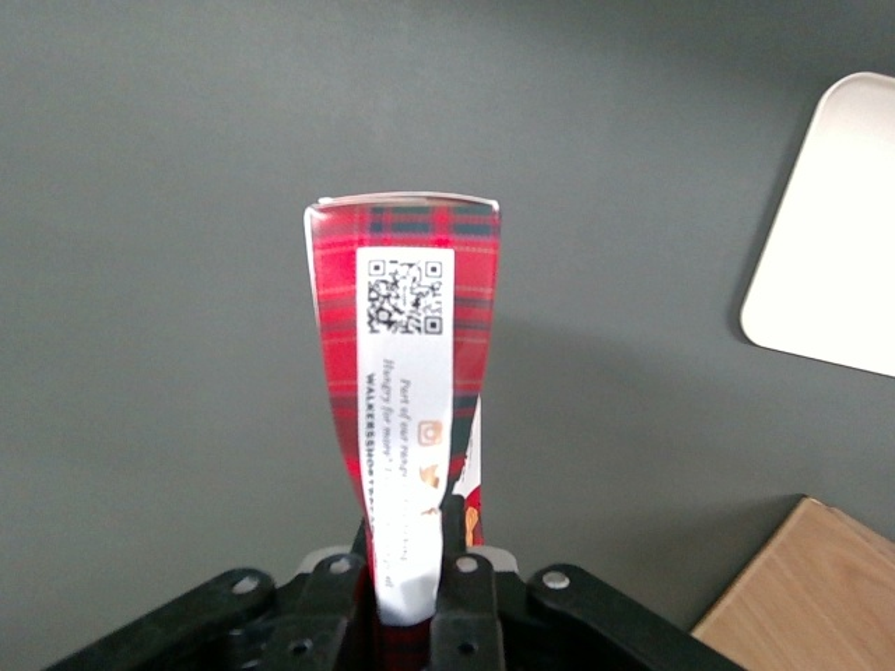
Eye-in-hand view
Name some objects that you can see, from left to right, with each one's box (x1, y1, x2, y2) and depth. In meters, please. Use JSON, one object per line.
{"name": "wooden block", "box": [692, 498, 895, 671], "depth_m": 0.528}
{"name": "white tray", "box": [741, 73, 895, 376], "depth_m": 0.548}

